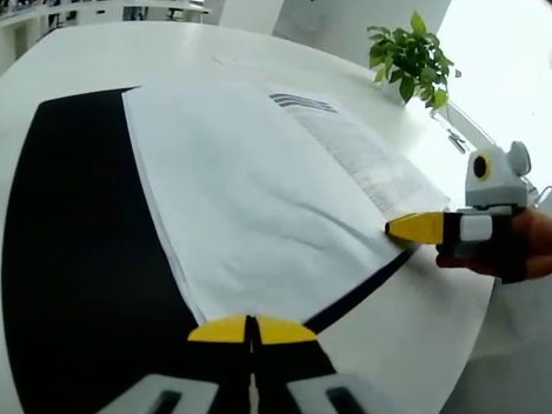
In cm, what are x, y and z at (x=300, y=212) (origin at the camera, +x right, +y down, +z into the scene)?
(1.9, 0.4, 18.7)

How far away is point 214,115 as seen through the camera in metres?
0.247

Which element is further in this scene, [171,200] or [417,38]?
[417,38]

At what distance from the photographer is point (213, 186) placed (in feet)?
0.583

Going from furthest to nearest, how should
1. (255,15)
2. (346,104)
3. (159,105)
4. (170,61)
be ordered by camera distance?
(255,15), (346,104), (170,61), (159,105)

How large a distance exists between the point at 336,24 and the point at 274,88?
9.734ft

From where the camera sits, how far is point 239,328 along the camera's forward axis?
88mm

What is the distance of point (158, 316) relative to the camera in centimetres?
10.6

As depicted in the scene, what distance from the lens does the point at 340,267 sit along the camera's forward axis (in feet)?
0.541

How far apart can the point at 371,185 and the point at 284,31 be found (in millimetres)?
3657

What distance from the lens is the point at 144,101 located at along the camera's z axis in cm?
22.9

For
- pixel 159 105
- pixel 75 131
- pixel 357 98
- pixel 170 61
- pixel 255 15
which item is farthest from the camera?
pixel 255 15

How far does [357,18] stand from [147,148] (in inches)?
121.90

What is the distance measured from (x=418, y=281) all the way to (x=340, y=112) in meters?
0.305

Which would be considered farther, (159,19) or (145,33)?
(159,19)

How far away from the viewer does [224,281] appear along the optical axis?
0.431 feet

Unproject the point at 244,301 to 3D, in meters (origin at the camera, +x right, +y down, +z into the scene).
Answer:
(-0.016, 0.052, 0.127)

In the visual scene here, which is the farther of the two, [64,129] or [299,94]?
[299,94]

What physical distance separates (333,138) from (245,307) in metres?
0.239

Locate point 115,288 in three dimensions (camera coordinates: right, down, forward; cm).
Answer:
(-8.3, 4.4, 10.5)

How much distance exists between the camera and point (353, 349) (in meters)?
0.131

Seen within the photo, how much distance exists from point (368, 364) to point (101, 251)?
6.94 inches

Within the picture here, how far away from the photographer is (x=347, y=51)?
242.3cm
